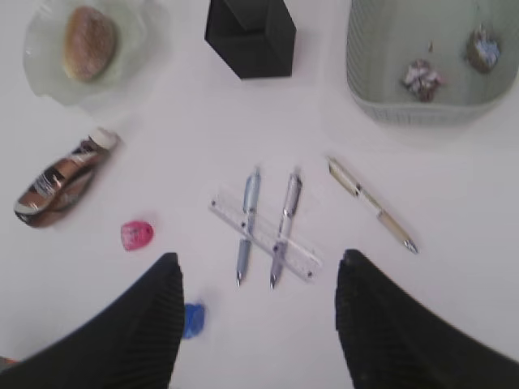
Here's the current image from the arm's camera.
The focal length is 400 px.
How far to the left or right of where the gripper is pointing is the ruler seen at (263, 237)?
I'd say 0.012 m right.
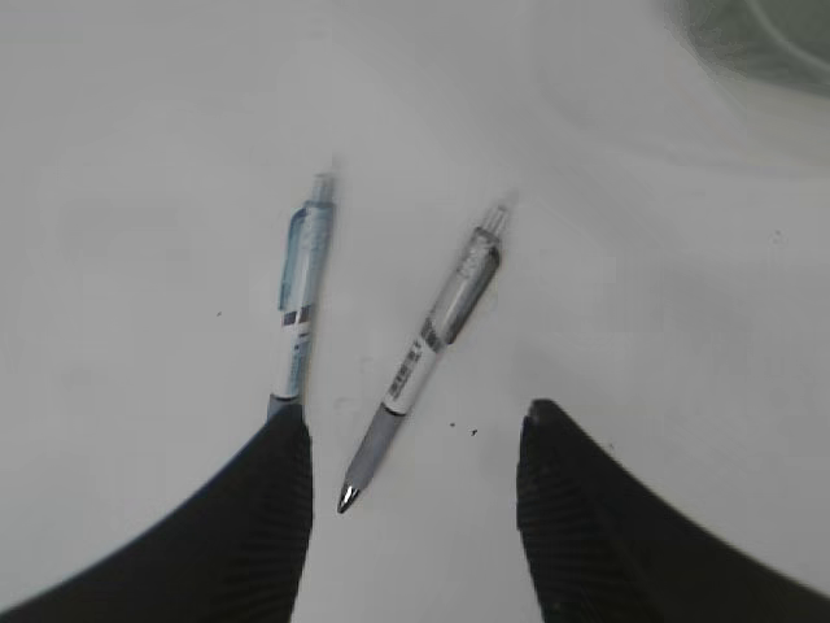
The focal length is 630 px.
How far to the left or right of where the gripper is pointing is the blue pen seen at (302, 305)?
I'd say 0.043 m left.
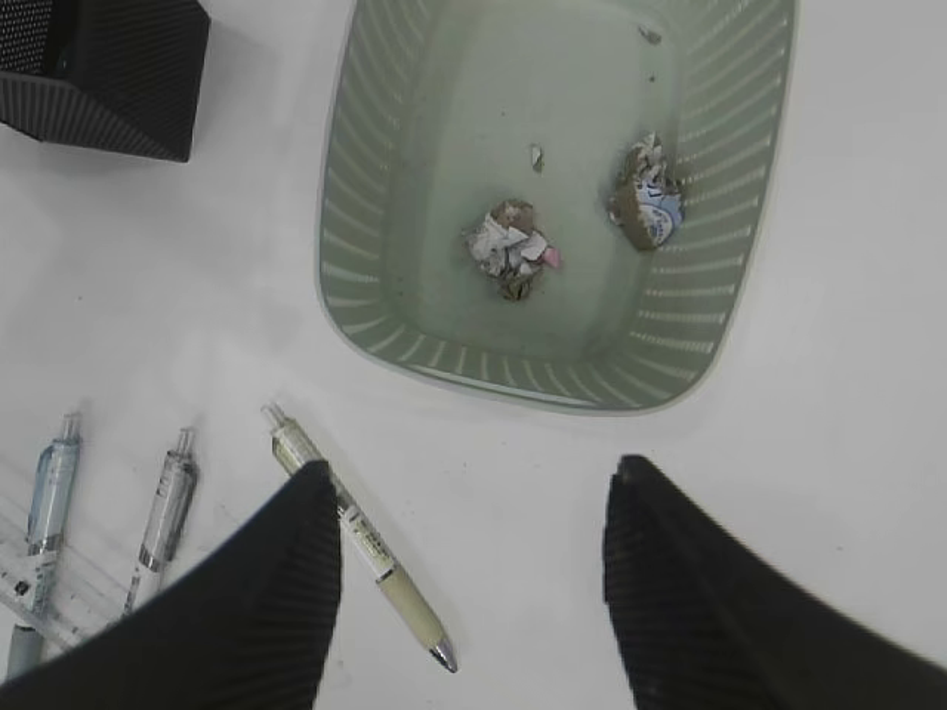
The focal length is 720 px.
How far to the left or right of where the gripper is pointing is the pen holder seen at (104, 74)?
I'd say 0.124 m left.
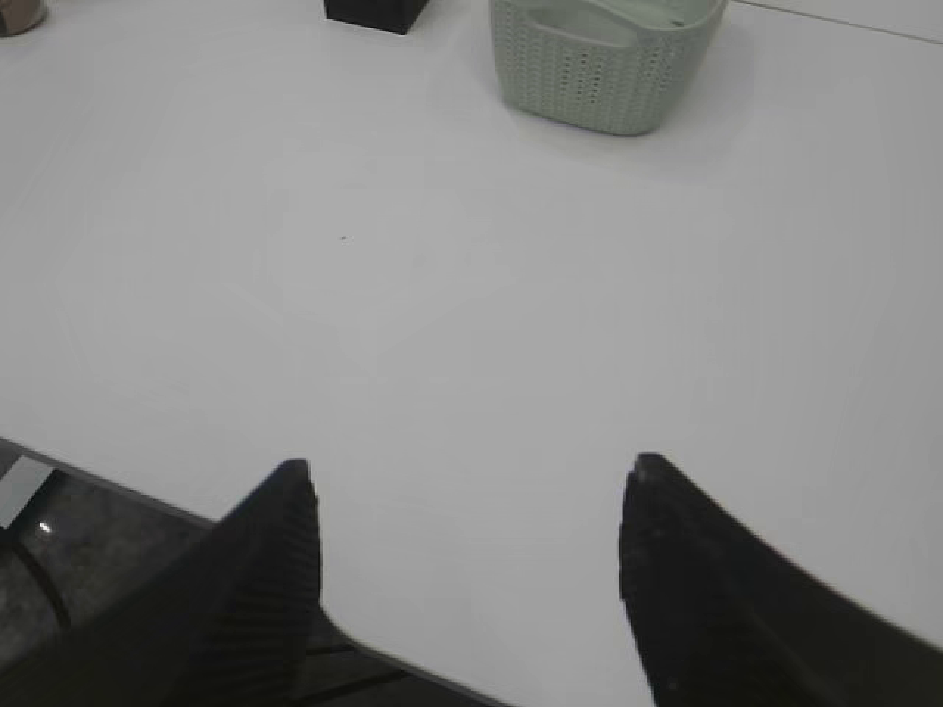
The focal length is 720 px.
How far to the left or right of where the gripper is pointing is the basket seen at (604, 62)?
I'd say 0.095 m right.
